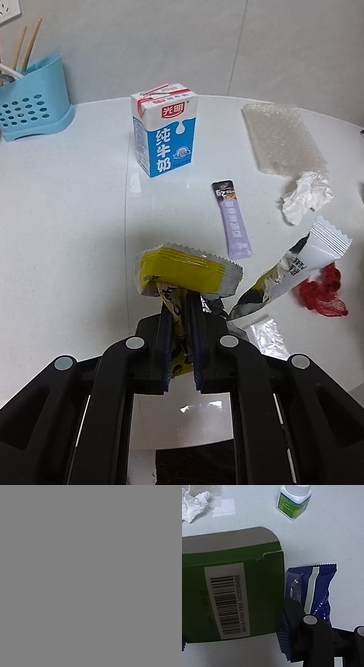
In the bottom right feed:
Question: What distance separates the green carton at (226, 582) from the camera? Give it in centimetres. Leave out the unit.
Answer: 6.8

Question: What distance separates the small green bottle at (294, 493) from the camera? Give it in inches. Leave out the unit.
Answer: 9.4

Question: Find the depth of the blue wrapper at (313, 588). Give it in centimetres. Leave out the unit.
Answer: 21.4

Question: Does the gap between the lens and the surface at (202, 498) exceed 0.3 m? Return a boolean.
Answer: false

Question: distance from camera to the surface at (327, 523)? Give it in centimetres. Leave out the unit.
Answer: 29.5

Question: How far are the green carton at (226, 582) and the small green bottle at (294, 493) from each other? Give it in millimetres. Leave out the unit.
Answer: 213

